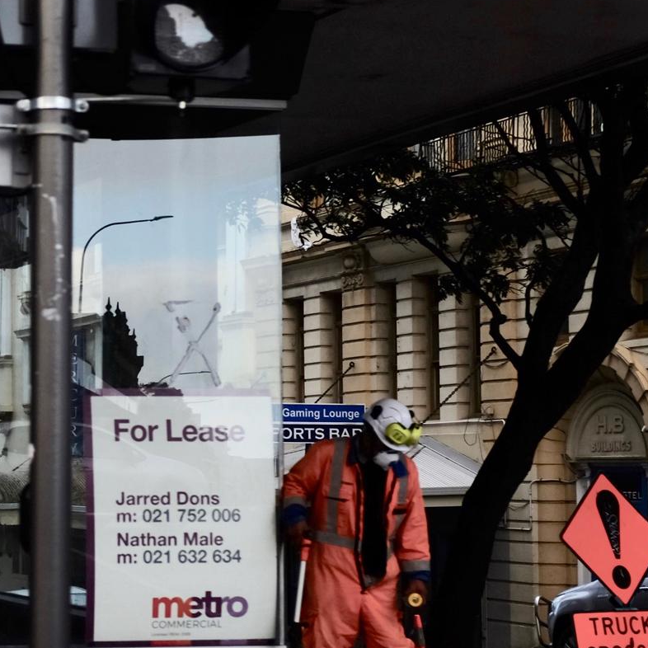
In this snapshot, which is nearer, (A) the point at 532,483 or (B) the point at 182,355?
(B) the point at 182,355

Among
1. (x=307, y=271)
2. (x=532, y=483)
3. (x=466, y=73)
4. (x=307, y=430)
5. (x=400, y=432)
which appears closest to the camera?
(x=400, y=432)

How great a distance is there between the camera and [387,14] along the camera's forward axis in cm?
990

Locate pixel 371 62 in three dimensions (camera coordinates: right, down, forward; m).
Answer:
(0.30, -1.63, 11.03)

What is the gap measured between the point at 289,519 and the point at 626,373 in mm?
21255

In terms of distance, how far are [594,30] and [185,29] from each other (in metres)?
6.41

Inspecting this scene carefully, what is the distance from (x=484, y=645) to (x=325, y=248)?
31.6 ft

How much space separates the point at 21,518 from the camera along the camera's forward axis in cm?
400

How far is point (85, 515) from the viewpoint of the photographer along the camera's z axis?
880cm

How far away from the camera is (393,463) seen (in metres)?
8.66

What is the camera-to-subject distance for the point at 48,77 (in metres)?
4.02

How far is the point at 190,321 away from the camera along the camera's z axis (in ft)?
29.5

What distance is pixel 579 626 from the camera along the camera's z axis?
13116 millimetres

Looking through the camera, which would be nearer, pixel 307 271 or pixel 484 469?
pixel 484 469

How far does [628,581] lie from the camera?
534 inches

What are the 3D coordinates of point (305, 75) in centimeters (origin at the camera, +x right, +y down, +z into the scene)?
(-12, -160, 1141)

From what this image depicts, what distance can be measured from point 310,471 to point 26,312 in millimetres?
1634

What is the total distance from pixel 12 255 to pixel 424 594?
2.67m

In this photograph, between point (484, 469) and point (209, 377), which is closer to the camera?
point (209, 377)

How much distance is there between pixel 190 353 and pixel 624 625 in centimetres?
579

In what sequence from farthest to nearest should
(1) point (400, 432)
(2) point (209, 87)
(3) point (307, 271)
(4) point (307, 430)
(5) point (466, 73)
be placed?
(3) point (307, 271) → (4) point (307, 430) → (5) point (466, 73) → (1) point (400, 432) → (2) point (209, 87)

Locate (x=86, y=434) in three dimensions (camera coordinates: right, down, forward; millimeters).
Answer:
(-1180, 546, 8827)

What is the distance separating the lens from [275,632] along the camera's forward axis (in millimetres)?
8861
